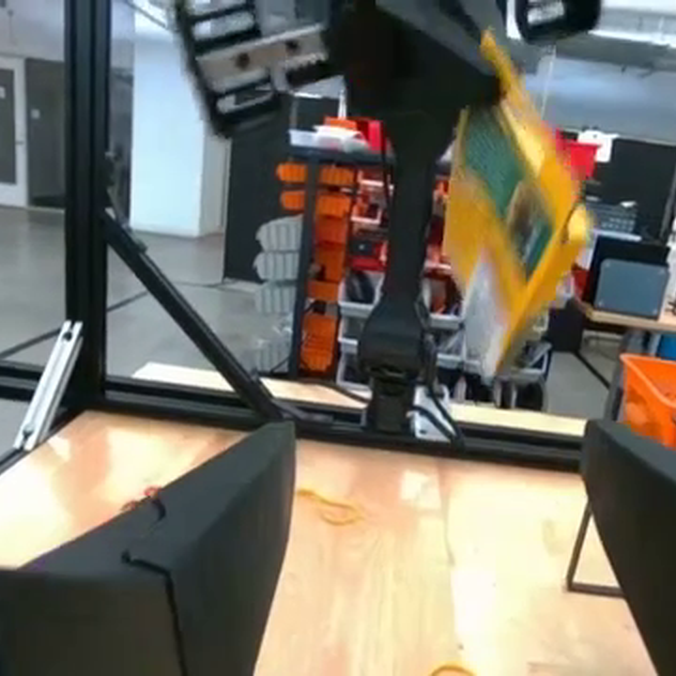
[request] Does the end effector have to travel left to line up with the yellow packet?
[reply] Nope.
[request] Along the approach axis only, how far from the fingertips to the yellow packet?
[reply] 3.9 inches.
[request] Homework: in the wrist camera image, how far above or below the gripper axis is the yellow packet?
[reply] 0.9 inches up.
